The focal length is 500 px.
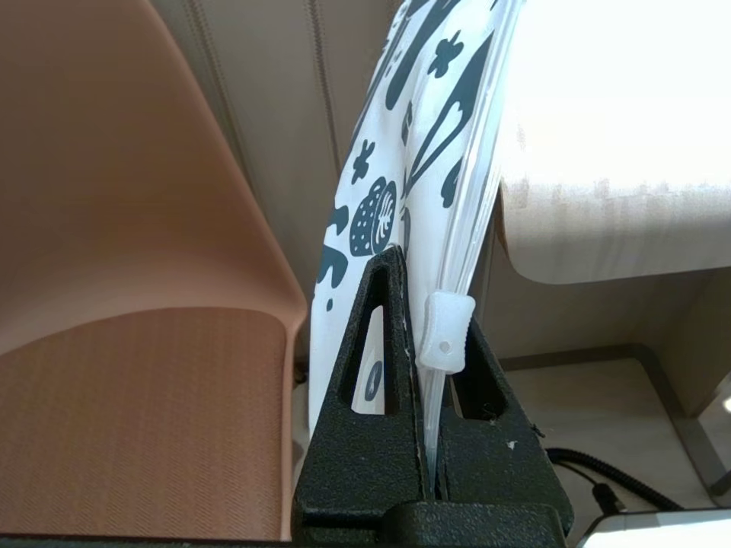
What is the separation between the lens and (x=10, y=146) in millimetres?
522

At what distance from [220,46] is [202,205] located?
0.190 metres

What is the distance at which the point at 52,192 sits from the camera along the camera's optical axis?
57.3 cm

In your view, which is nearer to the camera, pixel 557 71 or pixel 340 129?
pixel 557 71

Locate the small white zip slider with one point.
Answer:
(445, 335)

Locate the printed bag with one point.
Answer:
[422,137]

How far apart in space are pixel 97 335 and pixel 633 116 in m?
0.646

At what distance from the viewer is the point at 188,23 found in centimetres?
55.7

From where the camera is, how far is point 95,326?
64.5 centimetres

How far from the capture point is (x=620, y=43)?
269 mm

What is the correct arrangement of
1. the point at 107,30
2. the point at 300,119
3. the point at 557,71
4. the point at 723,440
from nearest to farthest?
the point at 557,71 → the point at 107,30 → the point at 300,119 → the point at 723,440

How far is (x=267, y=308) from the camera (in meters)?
0.665

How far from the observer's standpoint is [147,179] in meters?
0.587

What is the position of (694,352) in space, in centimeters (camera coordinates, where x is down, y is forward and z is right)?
(18.3, 115.0, 76.7)

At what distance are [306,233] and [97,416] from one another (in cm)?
43.5

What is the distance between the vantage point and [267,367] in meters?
0.566

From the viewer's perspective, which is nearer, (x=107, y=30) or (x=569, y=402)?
(x=107, y=30)

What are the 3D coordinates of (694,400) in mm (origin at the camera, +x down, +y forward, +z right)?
(305, 1180, 791)

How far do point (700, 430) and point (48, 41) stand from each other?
1.461 meters
